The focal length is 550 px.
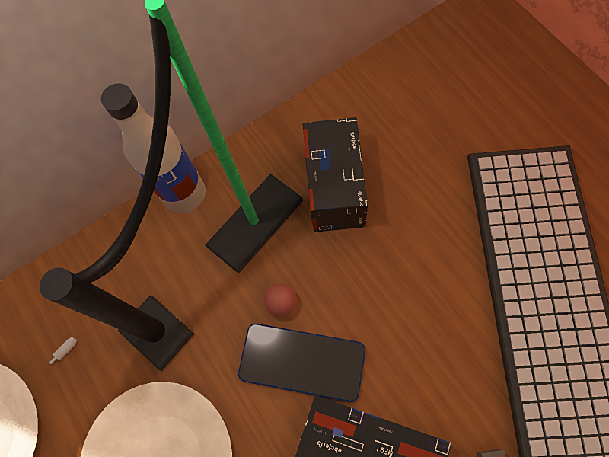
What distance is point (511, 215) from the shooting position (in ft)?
2.222

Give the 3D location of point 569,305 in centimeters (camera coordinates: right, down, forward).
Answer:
(30.8, 9.0, 63.5)

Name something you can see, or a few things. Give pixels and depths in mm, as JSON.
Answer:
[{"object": "ball", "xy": [280, 299], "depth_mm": 640}, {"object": "phone", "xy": [302, 362], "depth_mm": 644}, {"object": "bottle", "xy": [136, 135], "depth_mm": 563}, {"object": "box", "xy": [335, 174], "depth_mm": 649}]

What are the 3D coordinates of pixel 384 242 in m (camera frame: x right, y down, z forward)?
(0.102, 0.018, 0.695)

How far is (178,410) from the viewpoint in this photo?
636mm

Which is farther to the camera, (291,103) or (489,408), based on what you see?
(291,103)

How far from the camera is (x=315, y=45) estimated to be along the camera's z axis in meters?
0.800

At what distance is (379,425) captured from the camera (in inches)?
23.50

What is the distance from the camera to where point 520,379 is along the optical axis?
2.008 feet

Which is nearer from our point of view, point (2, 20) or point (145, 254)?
point (2, 20)

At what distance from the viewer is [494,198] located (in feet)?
2.252

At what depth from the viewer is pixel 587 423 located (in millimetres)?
592

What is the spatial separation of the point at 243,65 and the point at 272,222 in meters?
0.221

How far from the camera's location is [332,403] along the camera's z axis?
608 mm

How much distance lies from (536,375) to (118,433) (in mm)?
482

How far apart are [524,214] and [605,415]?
9.54 inches

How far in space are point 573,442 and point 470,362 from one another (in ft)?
0.430
